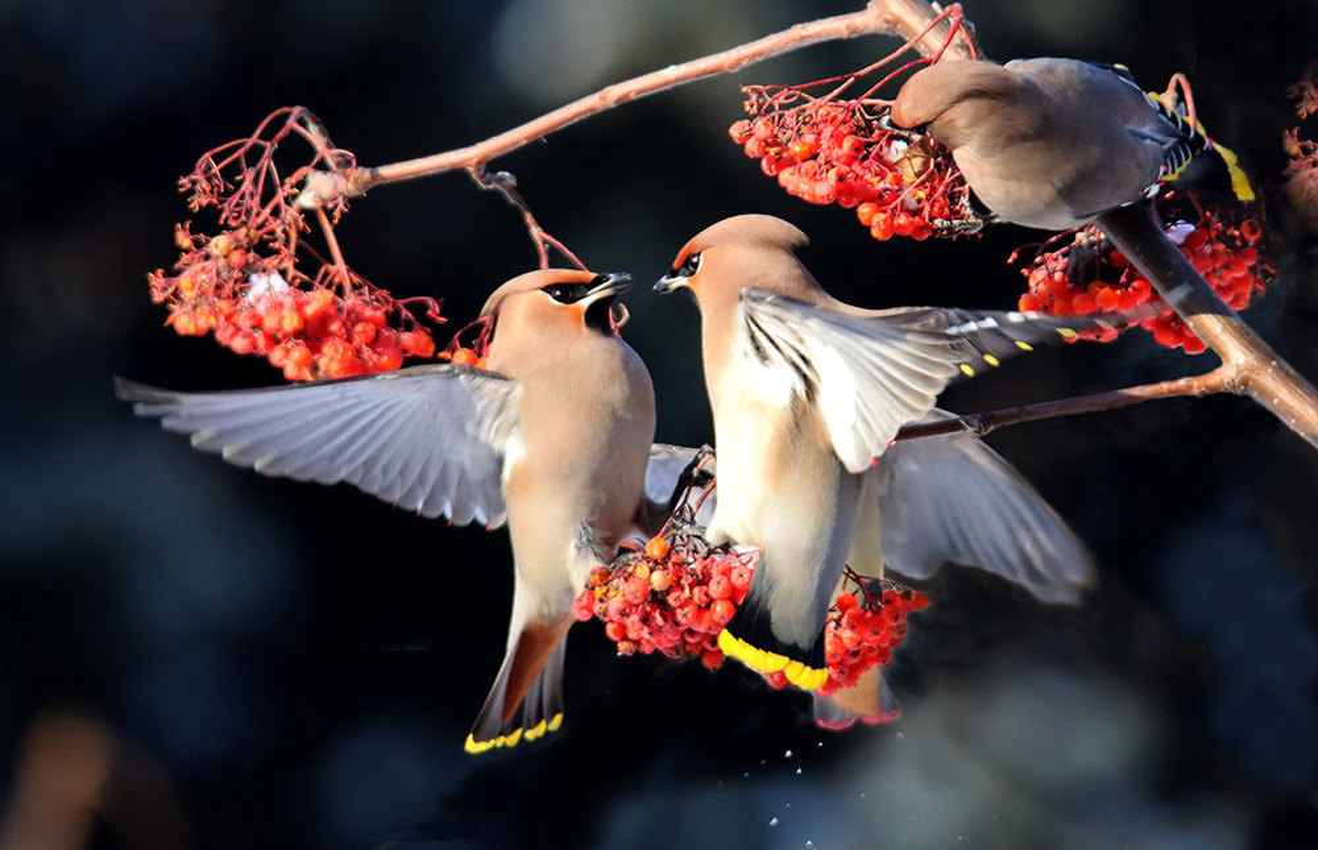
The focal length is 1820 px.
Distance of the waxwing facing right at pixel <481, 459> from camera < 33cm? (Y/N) N
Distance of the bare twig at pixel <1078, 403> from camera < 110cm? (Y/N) Y
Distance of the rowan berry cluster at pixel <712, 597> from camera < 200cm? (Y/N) Y
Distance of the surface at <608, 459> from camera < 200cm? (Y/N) Y
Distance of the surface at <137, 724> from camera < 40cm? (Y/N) N
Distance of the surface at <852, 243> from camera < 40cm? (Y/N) N
